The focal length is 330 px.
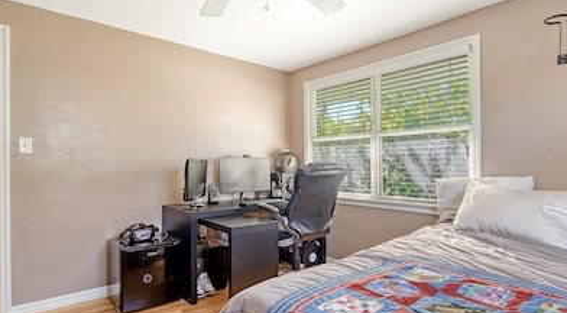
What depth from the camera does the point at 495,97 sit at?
7.50 ft

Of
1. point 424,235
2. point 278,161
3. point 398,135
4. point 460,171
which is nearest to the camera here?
point 424,235

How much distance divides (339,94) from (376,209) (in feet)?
4.28

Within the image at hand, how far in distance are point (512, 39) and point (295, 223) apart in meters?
2.05

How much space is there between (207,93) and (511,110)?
2713 mm

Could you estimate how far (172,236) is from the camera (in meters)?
2.96

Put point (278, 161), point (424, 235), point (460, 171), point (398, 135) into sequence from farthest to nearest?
point (278, 161) → point (398, 135) → point (460, 171) → point (424, 235)

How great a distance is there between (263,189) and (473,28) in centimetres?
238

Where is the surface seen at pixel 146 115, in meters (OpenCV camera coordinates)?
(-1.21, -0.37, 3.14)

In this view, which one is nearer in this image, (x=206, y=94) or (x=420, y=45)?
(x=420, y=45)

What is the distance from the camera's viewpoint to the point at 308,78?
391cm

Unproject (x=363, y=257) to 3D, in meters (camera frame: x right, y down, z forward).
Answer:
(0.38, 0.46, 1.48)

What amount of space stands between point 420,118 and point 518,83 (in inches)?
31.3

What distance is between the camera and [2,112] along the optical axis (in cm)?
256

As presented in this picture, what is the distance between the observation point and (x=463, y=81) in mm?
2494

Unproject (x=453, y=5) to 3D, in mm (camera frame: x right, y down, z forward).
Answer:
(1251, -1102, 2326)

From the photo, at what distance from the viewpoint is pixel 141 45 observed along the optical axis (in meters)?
3.09

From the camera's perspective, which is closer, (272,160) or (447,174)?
(447,174)

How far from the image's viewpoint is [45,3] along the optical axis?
2595mm

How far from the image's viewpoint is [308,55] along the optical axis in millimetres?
3572

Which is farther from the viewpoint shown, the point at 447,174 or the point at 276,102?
the point at 276,102

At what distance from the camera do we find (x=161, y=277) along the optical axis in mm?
2656

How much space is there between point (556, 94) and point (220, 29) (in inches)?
101
